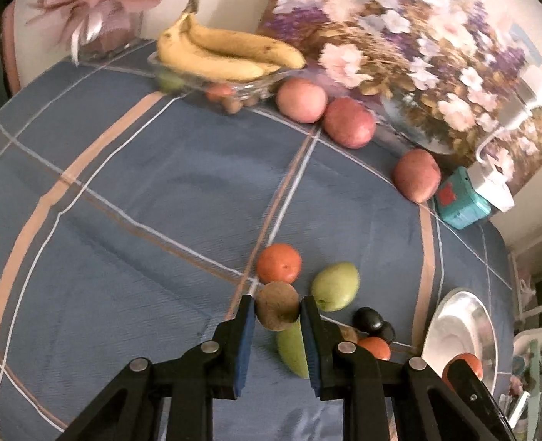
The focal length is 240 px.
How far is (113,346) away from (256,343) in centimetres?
11.8

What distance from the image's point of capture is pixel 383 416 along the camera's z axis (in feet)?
0.131

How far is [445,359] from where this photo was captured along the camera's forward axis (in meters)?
0.209

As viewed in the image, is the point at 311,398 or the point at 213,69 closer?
the point at 311,398

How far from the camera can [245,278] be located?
196mm

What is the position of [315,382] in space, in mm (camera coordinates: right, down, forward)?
(15, 55, 66)

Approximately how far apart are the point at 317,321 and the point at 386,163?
0.338 meters

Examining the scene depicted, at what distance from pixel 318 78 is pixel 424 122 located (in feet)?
0.626

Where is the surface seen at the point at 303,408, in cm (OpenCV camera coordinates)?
(2.7, 15.7, 15.2)

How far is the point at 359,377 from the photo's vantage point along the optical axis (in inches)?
2.24

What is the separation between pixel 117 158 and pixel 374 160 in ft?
1.161

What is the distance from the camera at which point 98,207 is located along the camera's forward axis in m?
0.184

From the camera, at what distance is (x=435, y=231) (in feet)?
1.008

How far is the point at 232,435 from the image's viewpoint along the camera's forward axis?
12.6 cm

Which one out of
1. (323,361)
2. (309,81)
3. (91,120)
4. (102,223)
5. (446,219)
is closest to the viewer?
(323,361)

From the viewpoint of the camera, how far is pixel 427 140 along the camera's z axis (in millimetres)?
331

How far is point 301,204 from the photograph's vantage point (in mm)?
251

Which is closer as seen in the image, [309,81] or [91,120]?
[91,120]

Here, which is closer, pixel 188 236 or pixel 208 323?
pixel 208 323

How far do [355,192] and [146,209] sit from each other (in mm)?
240

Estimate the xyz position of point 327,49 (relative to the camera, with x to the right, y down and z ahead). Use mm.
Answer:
(86, -268, 289)

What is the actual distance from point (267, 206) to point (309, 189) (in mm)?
58

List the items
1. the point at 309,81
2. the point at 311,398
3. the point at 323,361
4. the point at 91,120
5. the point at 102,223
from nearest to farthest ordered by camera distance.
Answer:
the point at 323,361 < the point at 311,398 < the point at 102,223 < the point at 91,120 < the point at 309,81
